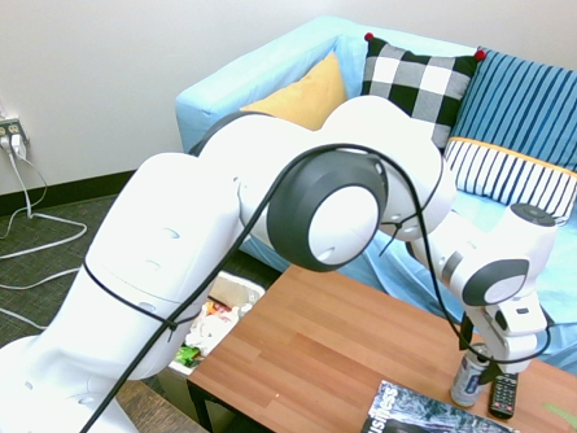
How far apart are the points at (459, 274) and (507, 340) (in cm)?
16.0
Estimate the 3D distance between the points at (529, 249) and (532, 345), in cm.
16.5
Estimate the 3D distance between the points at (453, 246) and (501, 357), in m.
0.225
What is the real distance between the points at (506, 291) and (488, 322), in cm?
15.2
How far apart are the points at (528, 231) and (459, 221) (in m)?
0.098
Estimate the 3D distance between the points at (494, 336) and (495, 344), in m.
0.013
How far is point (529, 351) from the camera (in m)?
0.795
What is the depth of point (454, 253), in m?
0.730
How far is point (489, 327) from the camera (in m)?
0.858
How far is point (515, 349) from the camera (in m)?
0.788
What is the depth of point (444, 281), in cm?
75.5
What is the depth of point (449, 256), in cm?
73.5
